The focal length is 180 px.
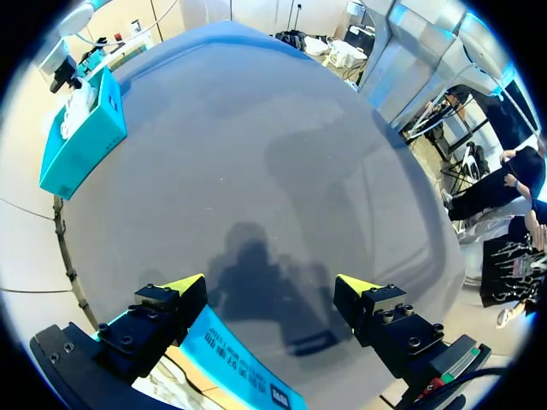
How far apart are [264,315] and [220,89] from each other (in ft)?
1.75

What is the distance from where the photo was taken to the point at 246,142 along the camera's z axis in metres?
0.35

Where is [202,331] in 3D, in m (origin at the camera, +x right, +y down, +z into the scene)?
(-0.093, 0.167, 0.191)

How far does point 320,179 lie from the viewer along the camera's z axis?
1.135 ft

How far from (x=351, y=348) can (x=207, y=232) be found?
0.38 m

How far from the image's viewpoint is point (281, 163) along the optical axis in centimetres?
34.7

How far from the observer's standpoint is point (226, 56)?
1.432 ft

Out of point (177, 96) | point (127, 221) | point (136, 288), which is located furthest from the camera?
point (177, 96)

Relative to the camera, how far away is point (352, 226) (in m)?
0.33

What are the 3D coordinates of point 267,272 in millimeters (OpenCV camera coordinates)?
(-7, 110, 297)

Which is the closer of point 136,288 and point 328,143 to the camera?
point 136,288

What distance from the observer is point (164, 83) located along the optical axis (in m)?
0.39

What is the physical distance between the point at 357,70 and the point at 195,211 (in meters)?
2.60

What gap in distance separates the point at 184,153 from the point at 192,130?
0.204 ft

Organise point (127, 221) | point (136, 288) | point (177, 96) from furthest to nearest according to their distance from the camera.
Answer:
point (177, 96), point (127, 221), point (136, 288)

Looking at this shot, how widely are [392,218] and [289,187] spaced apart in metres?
0.25

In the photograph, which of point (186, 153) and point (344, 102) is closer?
point (186, 153)

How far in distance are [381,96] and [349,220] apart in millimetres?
676

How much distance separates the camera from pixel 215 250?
0.30 m

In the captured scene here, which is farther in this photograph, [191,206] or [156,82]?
[156,82]

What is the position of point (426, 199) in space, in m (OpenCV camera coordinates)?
(0.434, -0.027, 0.367)

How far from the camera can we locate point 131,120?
35.1cm

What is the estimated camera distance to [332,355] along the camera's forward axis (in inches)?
10.30
